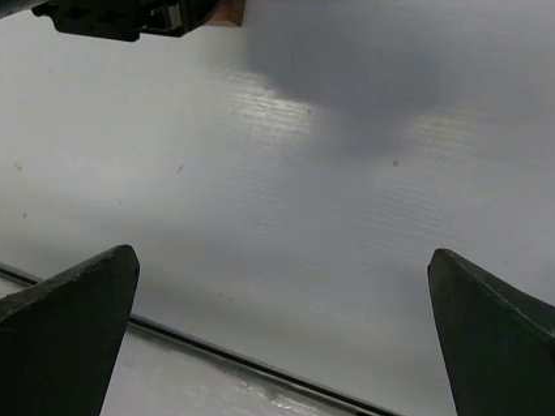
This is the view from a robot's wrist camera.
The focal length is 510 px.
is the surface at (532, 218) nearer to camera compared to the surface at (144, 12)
no
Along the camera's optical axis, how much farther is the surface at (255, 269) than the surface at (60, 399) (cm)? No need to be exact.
22
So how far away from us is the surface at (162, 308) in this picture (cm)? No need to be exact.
36
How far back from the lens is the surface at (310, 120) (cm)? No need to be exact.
30
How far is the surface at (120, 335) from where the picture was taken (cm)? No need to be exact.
14
